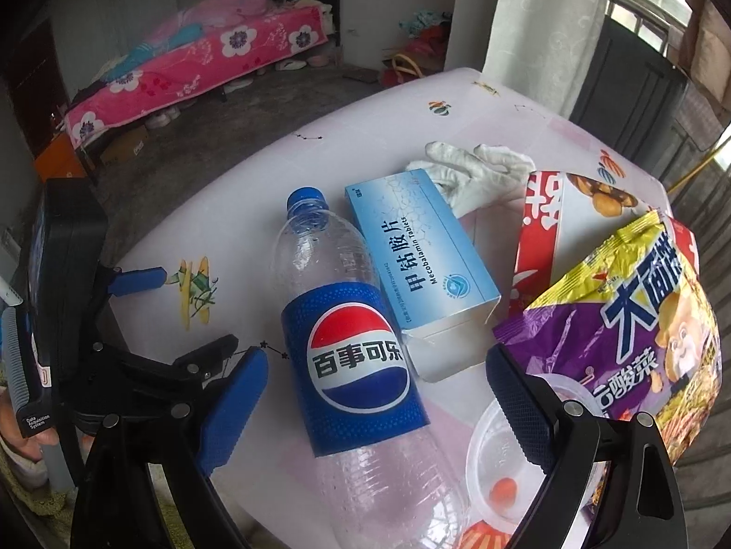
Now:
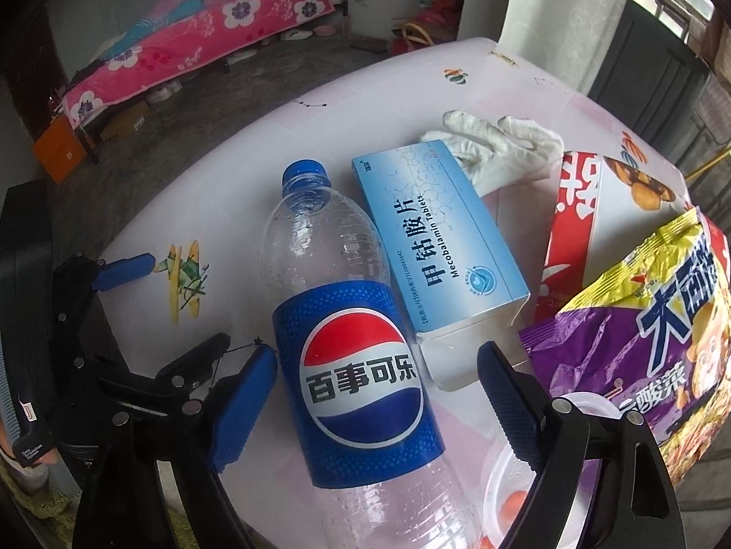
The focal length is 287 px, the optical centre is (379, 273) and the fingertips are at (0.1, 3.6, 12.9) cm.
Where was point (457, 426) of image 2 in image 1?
[446, 418]
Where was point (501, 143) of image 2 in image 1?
[477, 169]
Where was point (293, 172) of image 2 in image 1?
[297, 197]
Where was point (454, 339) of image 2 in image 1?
[435, 337]
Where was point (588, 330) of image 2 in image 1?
[556, 325]
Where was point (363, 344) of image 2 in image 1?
[359, 330]
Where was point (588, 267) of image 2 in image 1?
[554, 271]
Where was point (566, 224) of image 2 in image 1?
[533, 235]
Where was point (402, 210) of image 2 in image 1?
[388, 229]
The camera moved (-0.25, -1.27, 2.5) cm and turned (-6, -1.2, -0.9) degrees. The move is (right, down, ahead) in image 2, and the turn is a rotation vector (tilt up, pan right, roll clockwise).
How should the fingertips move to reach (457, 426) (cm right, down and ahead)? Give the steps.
In image 1: (446, 418)
Lens distortion: too large to triangulate
Depth ≈ 13.0 cm
Right of the camera ≈ 4.1 cm
Down from the camera ≈ 7.9 cm
From the fingertips = (right, down, depth) − fingertips = (4.1, 7.9, 13.0) − (0.1, 3.6, 12.9) = (4.0, 4.3, 0.1) cm
Is that point where the fingertips would close? no
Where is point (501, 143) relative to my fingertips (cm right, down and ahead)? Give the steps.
In image 1: (477, 169)
Lens distortion: too large to triangulate
Depth ≈ 19.9 cm
Right of the camera ≈ 9.9 cm
Down from the camera ≈ -10.5 cm
From the fingertips = (right, down, depth) − fingertips = (9.9, -10.5, 19.9) − (0.1, 3.6, 12.9) = (9.8, -14.1, 7.0) cm
Is that point where the fingertips would close? no
